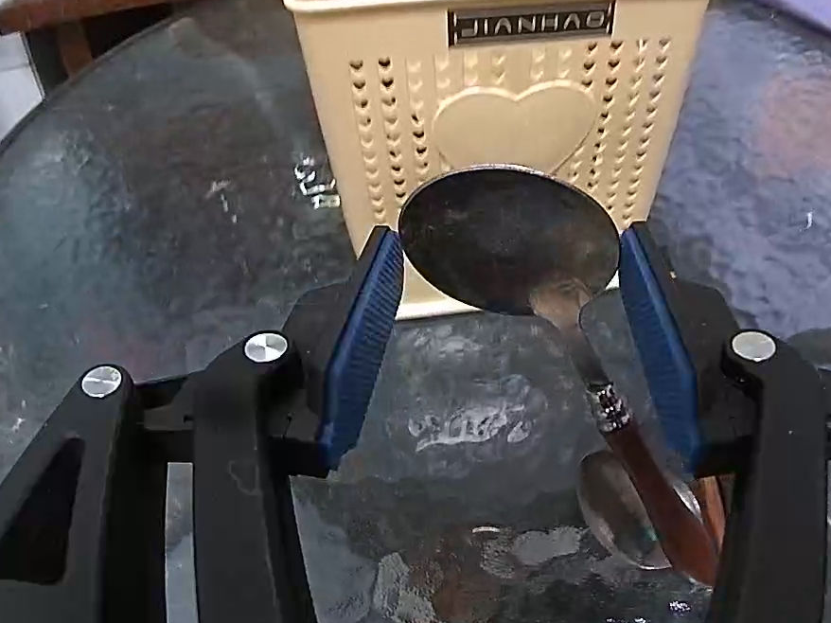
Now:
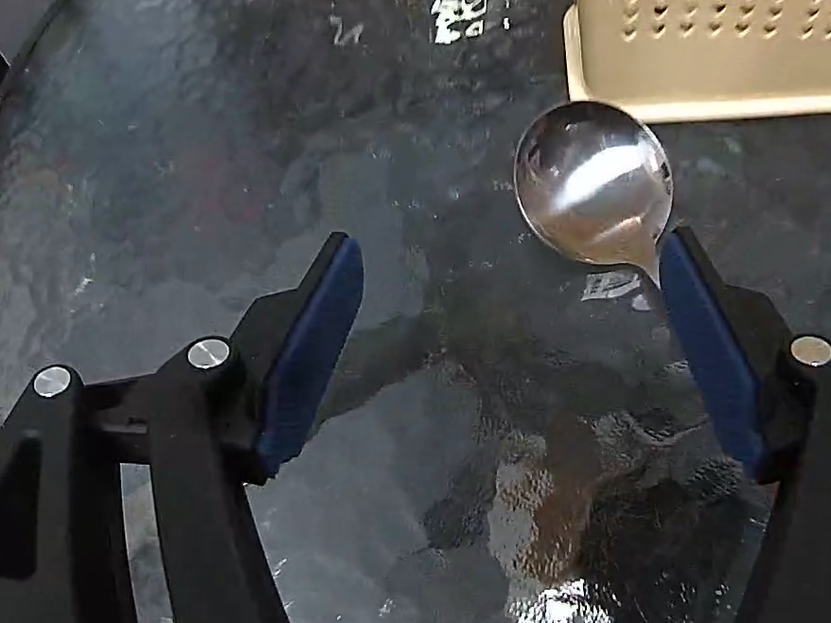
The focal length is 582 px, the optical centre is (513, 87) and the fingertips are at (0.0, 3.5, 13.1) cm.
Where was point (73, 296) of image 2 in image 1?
[10, 432]
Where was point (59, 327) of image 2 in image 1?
[0, 453]
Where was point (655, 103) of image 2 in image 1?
[420, 302]
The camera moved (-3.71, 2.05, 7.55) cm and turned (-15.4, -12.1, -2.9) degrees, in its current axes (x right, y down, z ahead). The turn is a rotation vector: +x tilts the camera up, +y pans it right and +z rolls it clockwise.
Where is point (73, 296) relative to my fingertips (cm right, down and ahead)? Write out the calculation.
In image 1: (10, 432)
Lens distortion: too large to triangulate
Estimated depth ≈ 15.5 cm
Right of the camera ≈ -15.9 cm
Down from the camera ≈ 7.6 cm
Offset = (right, down, depth) - fingertips = (-15.9, 7.6, 15.5) - (0.0, 3.5, 13.1) = (-15.9, 4.1, 2.4) cm
Between the fingers? no
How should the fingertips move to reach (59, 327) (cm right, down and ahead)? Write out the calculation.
In image 1: (0, 453)
Lens distortion: too large to triangulate
Estimated depth ≈ 14.6 cm
Right of the camera ≈ -16.2 cm
Down from the camera ≈ 8.5 cm
Offset = (right, down, depth) - fingertips = (-16.2, 8.5, 14.6) - (0.0, 3.5, 13.1) = (-16.2, 5.0, 1.5) cm
Between the fingers? no
